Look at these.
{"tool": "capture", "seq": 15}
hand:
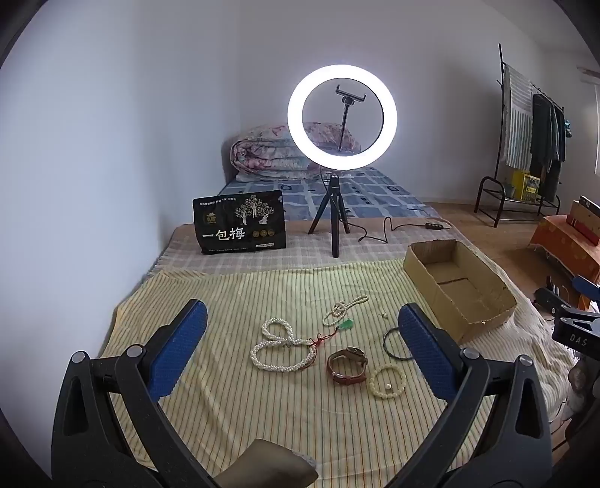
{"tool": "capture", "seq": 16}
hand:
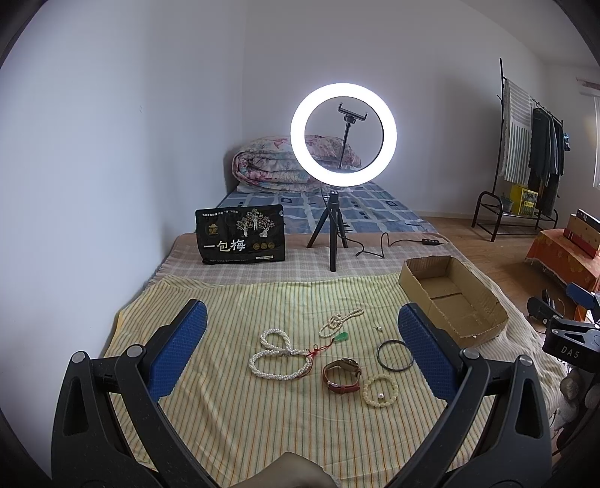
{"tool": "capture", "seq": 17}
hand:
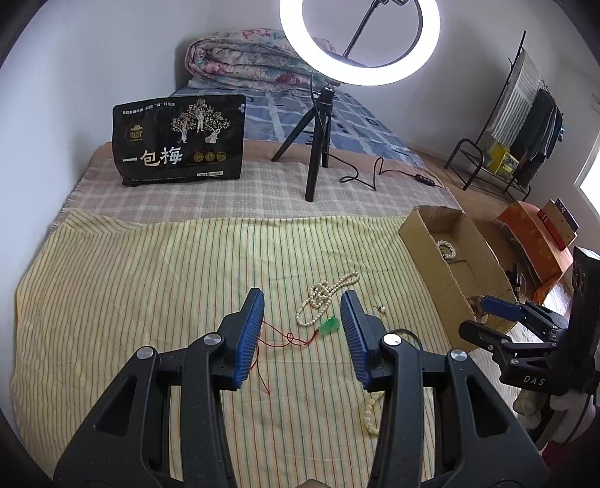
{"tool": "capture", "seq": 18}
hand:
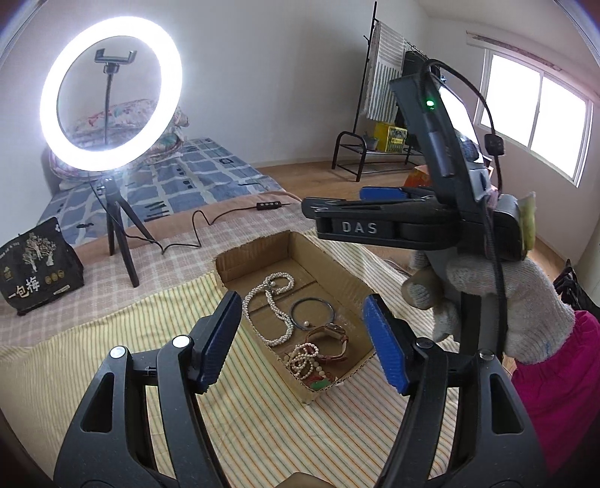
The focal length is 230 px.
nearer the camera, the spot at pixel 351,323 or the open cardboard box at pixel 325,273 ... the spot at pixel 351,323
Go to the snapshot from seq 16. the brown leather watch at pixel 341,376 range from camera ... 31.4cm
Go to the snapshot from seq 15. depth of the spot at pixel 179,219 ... 70.4cm
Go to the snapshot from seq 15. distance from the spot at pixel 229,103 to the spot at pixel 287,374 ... 147.5cm
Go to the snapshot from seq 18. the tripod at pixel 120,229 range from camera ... 32.5cm
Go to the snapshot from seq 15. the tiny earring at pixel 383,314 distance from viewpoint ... 39.1cm
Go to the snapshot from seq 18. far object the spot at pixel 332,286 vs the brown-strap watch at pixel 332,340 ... the spot at pixel 332,286
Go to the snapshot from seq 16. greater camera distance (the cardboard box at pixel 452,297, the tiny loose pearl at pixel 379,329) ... the cardboard box
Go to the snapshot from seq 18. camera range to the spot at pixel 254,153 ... 176.5cm
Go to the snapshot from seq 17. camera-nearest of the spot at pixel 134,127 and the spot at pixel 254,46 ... the spot at pixel 134,127
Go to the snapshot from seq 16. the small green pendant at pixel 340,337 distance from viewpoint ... 38.7cm
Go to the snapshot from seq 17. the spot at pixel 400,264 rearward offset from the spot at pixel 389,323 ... 7.2cm
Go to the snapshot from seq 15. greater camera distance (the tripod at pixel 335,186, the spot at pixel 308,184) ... the spot at pixel 308,184
